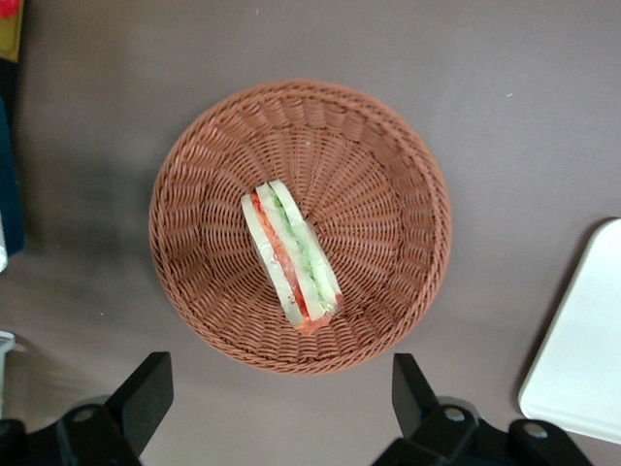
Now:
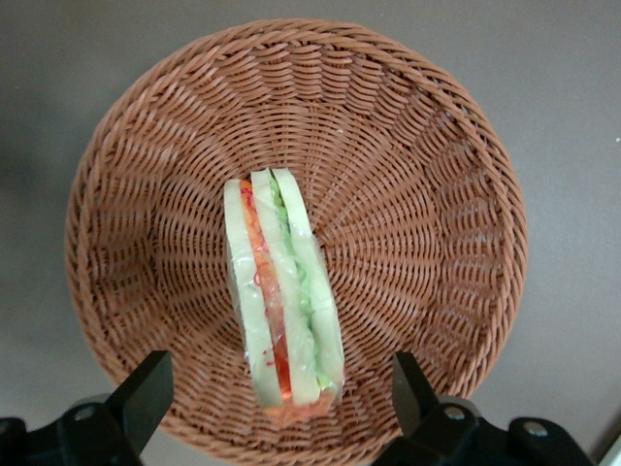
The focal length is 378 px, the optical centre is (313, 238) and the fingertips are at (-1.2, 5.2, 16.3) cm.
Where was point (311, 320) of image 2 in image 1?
[312, 273]
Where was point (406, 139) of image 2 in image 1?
[354, 137]
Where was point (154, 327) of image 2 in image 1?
[220, 302]
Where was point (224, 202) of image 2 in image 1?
[243, 212]
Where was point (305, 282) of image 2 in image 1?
[303, 251]
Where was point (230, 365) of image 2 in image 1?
[275, 316]
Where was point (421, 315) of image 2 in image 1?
[395, 253]
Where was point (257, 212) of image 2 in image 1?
[266, 214]
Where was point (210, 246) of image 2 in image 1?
[242, 241]
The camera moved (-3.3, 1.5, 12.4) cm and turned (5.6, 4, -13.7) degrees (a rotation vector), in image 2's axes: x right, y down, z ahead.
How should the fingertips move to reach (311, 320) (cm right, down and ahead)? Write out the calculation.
In image 1: (312, 273)
Lens distortion: small
Corrected for the turn = (312, 273) rotated by (-5.6, -4, 13.7) degrees = (273, 306)
Parallax in x = 273 − 311 = -38 px
Pixels from centre = 273 − 313 = -40 px
Depth = (focal length × move right − pixels from centre × move ahead) ÷ parallax = (378 × (-3.3) − (-40) × 12.4) ÷ (-38) = (-1247.4 − (-496)) ÷ (-38) = -751.4 ÷ (-38) = 19.8 cm
Right of the camera = (x − centre x) × depth ÷ focal length = (311 − 313) × 19.8 ÷ 378 = -0.1 cm
Down from the camera = (y − centre y) × depth ÷ focal length = (320 − 238) × 19.8 ÷ 378 = 4.3 cm
From the fingertips = (right, down, depth) − fingertips = (-0.1, 4.3, 19.8) − (-1.2, 5.2, 16.3) = (1.1, -0.9, 3.5) cm
Between the fingers? no
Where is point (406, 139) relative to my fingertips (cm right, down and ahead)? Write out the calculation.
In image 1: (354, 137)
Lens distortion: small
Corrected for the turn = (354, 137) rotated by (-5.6, -4, 13.7) degrees = (345, 185)
Parallax in x = 345 − 406 = -61 px
Pixels from centre = 345 − 313 = 32 px
Depth = (focal length × move right − pixels from centre × move ahead) ÷ parallax = (378 × (-3.3) − 32 × 12.4) ÷ (-61) = (-1247.4 − 396.8) ÷ (-61) = -1644.2 ÷ (-61) = 27.0 cm
Right of the camera = (x − centre x) × depth ÷ focal length = (406 − 313) × 27.0 ÷ 378 = 6.6 cm
Down from the camera = (y − centre y) × depth ÷ focal length = (139 − 238) × 27.0 ÷ 378 = -7.1 cm
From the fingertips = (right, down, depth) − fingertips = (6.6, -7.1, 27.0) − (-1.2, 5.2, 16.3) = (7.8, -12.3, 10.7) cm
Between the fingers? no
